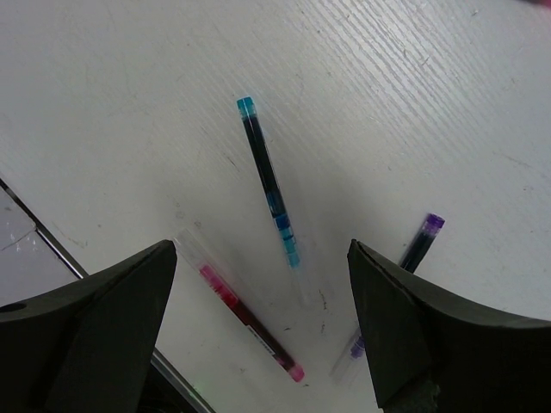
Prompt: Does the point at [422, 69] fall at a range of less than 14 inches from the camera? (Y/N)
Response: Y

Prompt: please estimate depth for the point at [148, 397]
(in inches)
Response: 11.1 inches

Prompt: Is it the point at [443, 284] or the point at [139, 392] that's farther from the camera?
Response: The point at [443, 284]

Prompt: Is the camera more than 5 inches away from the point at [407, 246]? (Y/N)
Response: Y

